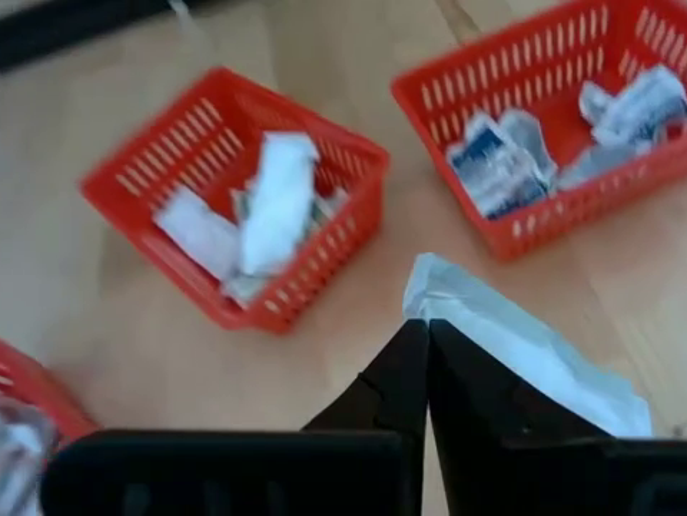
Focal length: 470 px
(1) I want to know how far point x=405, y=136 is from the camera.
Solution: 0.303 m
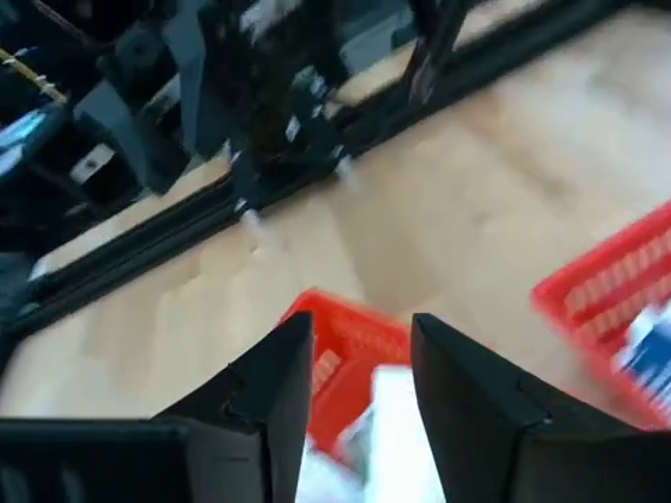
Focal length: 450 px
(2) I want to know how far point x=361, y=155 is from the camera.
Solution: 0.447 m
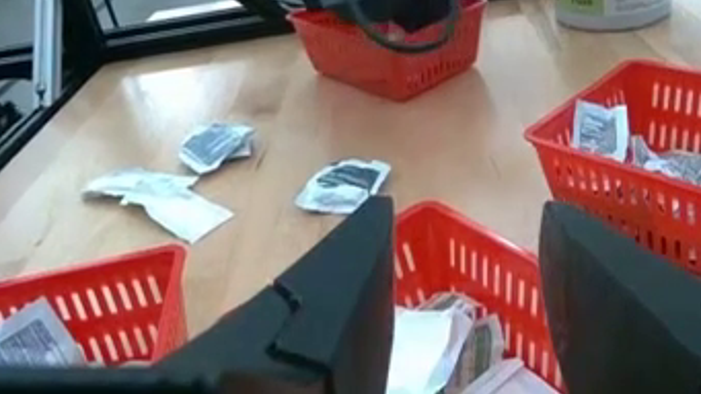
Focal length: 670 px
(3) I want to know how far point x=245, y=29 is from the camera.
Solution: 0.745 m
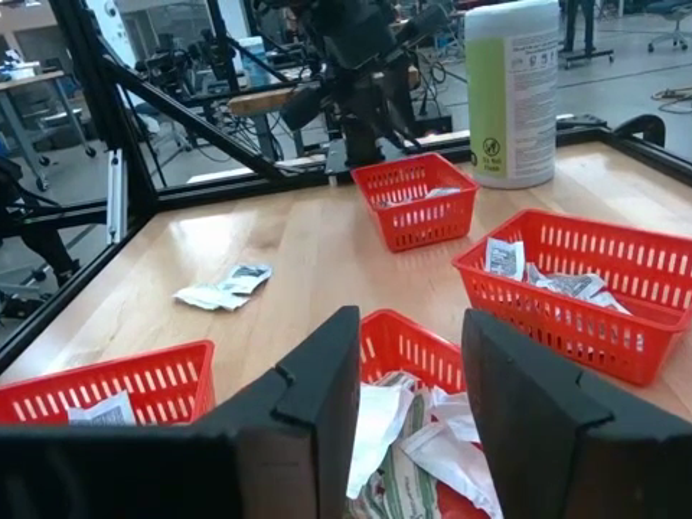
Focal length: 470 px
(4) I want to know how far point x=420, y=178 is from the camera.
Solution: 0.598 m
